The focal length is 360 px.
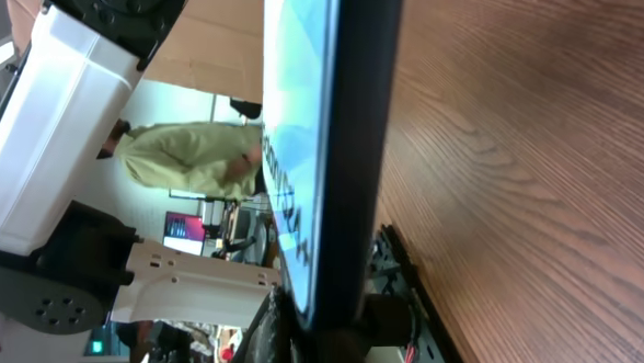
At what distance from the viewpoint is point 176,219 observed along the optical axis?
4123 millimetres

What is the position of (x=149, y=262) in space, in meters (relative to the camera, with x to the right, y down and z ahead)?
(-0.158, 0.074, 0.318)

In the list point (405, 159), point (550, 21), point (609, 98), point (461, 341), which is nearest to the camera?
point (609, 98)

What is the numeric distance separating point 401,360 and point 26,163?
452 millimetres

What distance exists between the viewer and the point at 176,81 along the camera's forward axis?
85.7 centimetres

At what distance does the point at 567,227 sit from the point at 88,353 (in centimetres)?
574.0

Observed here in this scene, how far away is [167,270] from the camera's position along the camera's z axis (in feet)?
1.053

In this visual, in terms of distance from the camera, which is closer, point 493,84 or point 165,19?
point 165,19

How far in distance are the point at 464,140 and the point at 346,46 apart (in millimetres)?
426

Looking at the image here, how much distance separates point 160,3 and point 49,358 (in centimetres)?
569.1

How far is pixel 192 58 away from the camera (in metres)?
0.832

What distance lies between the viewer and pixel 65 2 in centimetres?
18.3

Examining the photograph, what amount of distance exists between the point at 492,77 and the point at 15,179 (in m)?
0.454

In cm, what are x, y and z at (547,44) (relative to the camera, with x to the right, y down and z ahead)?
(21.9, -13.3, 35.1)

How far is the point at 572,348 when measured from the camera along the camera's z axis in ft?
0.949

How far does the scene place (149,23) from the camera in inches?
7.80

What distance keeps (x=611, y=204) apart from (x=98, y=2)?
1.226 ft

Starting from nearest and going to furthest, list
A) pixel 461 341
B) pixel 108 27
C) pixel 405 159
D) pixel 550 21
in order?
pixel 108 27 → pixel 550 21 → pixel 461 341 → pixel 405 159

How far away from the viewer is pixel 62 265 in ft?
0.889

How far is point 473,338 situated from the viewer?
1.254 ft

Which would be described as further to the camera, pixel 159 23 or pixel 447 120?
pixel 447 120

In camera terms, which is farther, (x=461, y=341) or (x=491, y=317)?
(x=461, y=341)

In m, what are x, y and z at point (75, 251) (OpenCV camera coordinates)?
(-0.203, 0.058, 0.282)
